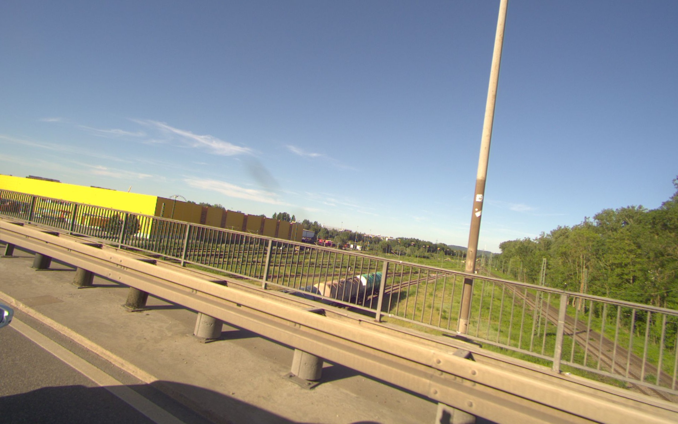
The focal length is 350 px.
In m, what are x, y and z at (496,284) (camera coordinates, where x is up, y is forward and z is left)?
(-0.84, 4.84, -2.17)

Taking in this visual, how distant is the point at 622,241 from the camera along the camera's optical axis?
7967 centimetres

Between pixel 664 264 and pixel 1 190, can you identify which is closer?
pixel 1 190

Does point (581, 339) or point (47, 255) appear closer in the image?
point (47, 255)

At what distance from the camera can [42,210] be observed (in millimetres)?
11171

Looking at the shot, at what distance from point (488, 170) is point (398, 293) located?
70264 mm

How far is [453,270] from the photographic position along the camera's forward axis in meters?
5.19

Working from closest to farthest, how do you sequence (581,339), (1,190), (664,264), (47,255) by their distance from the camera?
1. (47,255)
2. (1,190)
3. (581,339)
4. (664,264)

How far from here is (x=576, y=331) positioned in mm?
63165

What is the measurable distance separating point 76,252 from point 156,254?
392 cm

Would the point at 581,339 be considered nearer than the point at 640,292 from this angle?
Yes

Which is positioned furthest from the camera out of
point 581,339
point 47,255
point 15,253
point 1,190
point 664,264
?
point 664,264

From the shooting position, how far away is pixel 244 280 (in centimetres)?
6171

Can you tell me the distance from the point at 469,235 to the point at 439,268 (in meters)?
0.68

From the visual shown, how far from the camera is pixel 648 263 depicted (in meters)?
64.7

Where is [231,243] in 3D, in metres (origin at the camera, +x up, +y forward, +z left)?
(-0.47, 7.49, 2.34)

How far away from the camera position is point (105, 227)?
377 inches

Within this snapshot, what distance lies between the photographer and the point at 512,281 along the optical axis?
15.4 ft

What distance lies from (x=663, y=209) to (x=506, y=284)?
77.3 m

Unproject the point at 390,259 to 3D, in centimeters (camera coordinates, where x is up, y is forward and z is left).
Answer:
(-59, 565, -81)

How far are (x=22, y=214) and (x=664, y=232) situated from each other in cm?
8710

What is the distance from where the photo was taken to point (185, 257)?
26.5 feet

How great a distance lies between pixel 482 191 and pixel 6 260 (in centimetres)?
806
